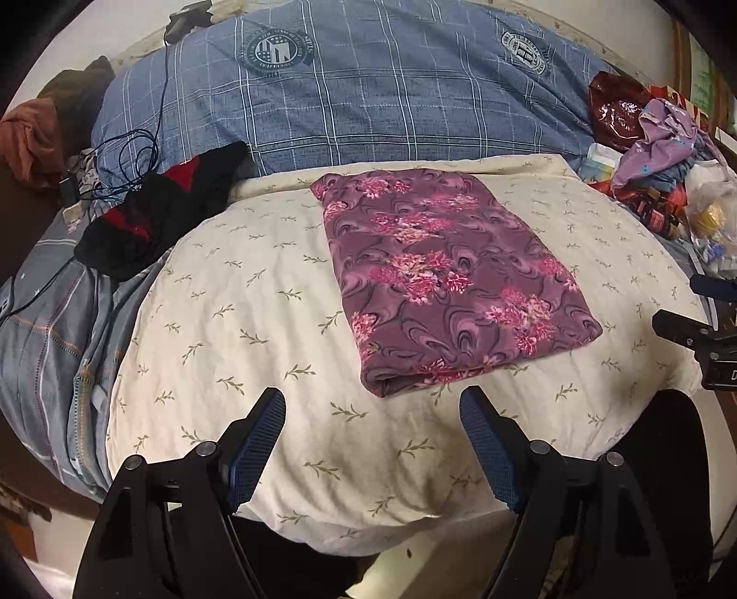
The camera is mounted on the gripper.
Q1. How much more distant from the viewpoint is the surface at <229, 324> than the surface at <268, 506>? Use mm. Return JSON.
A1. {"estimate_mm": 87}

Q2. How much more distant from the viewpoint is the surface at <340, 185> than the surface at <392, 347>? Use mm. Return JSON.
A2. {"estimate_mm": 170}

Q3. How much more distant from the viewpoint is the surface at <585, 220> than the surface at <595, 391>? Use mm. Return JSON.
A3. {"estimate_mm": 152}

Q4. Quick one: depth of the surface at <379, 162>? Use mm. Return JSON.
A4. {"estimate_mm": 543}

Q5. Let me check the distance from the surface at <379, 162> to the surface at <340, 185>. Use mm. Return JSON.
A5. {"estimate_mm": 228}

Q6. Give an estimate of the distance between the surface at <392, 347> and the surface at <585, 220>. Use mm. Return JSON.
A6. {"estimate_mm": 420}

